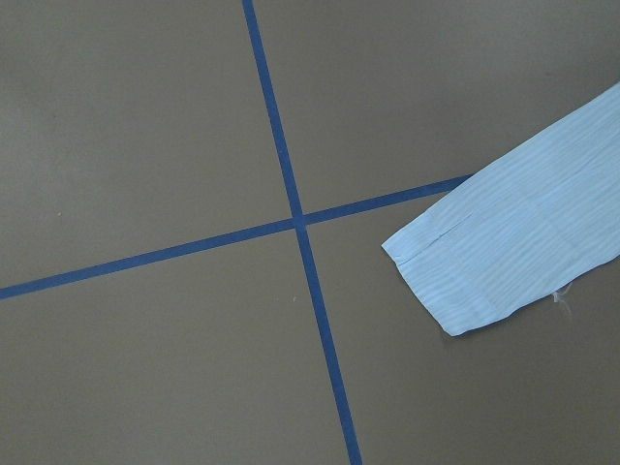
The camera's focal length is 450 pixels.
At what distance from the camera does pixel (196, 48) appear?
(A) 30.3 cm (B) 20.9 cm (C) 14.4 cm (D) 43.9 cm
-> (D) 43.9 cm
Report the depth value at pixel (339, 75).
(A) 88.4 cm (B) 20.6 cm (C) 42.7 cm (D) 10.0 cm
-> (C) 42.7 cm
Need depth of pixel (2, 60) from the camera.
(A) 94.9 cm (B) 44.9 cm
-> (B) 44.9 cm
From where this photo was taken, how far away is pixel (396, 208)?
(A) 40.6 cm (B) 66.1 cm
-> (A) 40.6 cm
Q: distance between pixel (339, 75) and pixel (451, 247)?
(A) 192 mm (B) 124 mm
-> (A) 192 mm
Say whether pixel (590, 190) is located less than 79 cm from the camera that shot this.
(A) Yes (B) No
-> (A) Yes
